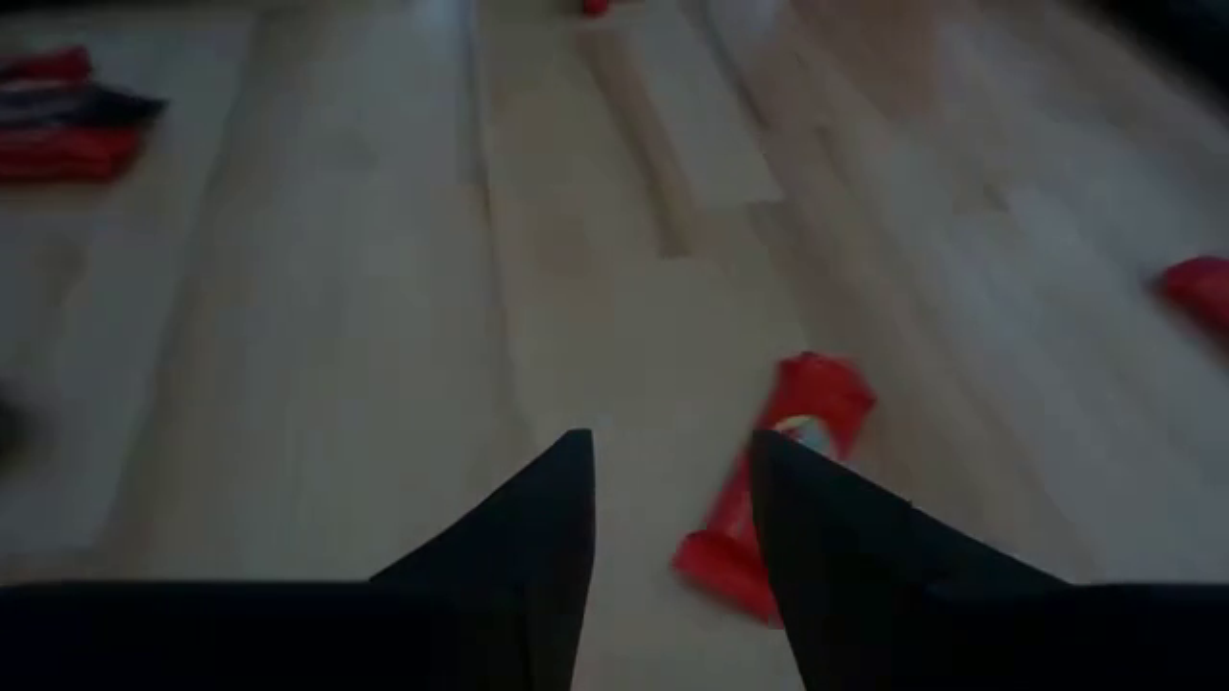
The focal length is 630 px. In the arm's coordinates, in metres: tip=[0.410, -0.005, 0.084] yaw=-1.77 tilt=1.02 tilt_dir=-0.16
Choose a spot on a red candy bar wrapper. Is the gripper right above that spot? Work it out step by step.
Red candy bar wrapper: at (820, 402)
Going straight down, the gripper lands at: (676, 607)
Offset right in the picture: about 0.051 m
Offset up in the picture: about 0.063 m
Picture right, in the arm's axes = (cos(yaw), sin(yaw)) = (cos(-1.77), sin(-1.77)) = (-0.198, -0.980)
Picture up, in the arm's axes = (-sin(yaw), cos(yaw)) = (0.980, -0.198)
Move = offset right * picture right + offset up * picture up = 0.051 * (-0.198, -0.980) + 0.063 * (0.980, -0.198) = (0.052, -0.062) m
New position = tip + move = (0.410, -0.005) + (0.052, -0.062) = (0.462, -0.067) m
Distance to move = sqrt(0.052^2 + (-0.062)^2) = 0.081 m
Lined up (within 0.02 m)? 0.081 >= 0.02, so no
